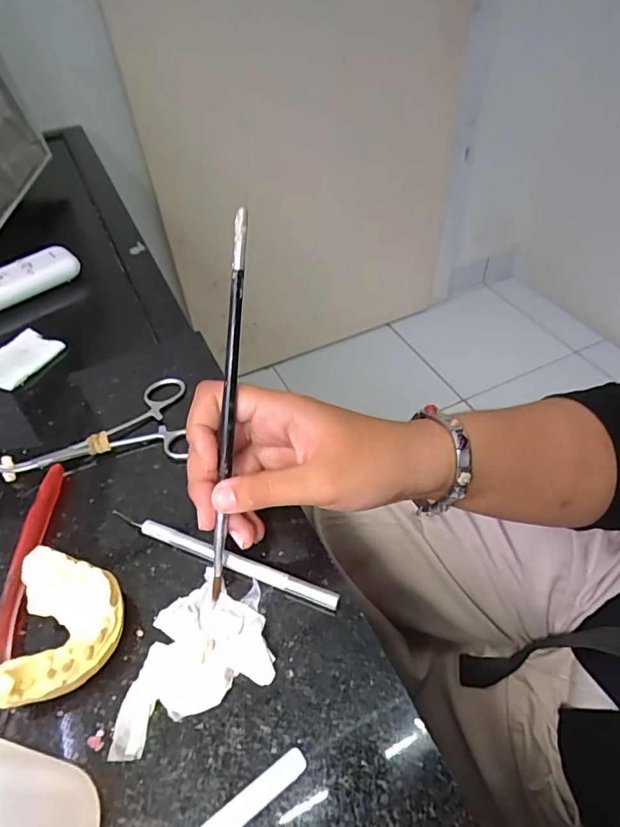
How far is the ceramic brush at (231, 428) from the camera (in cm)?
24.4
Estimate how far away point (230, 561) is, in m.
0.26
